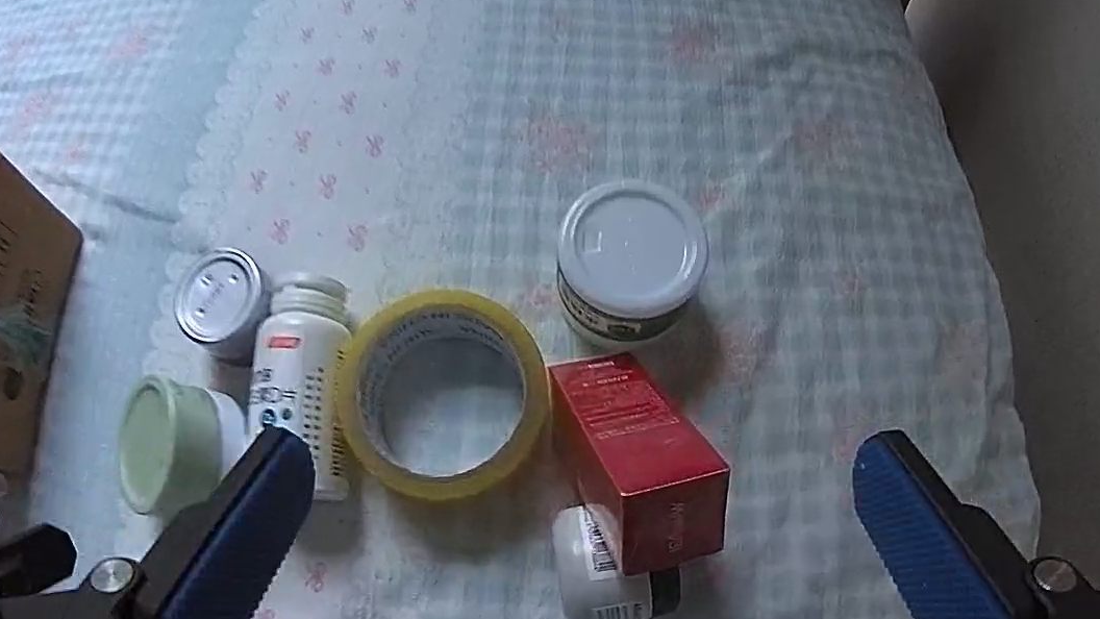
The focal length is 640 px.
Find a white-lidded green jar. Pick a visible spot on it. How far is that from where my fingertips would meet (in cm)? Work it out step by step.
Where the fingertips would meet: pixel (585, 434), depth ≈ 12.9 cm
White-lidded green jar: pixel (629, 262), depth ≈ 27.9 cm
Ahead = object depth - fingertip depth = 27.9 - 12.9 = 15.0 cm
Right of the fingertips ≈ 2.0 cm
Down from the fingertips ≈ -3.5 cm
Straight-line distance = √(ahead² + right² + down²) = √(15.0² + 2.0² + (-3.5)²) = 15.5 cm
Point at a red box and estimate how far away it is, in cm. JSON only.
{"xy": [643, 460], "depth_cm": 21.2}
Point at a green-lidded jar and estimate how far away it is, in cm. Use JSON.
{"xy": [169, 447], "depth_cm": 22.7}
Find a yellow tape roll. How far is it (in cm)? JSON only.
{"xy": [442, 381], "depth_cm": 30.1}
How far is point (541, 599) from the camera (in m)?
0.257
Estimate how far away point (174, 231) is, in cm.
32.7
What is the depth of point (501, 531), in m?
0.271
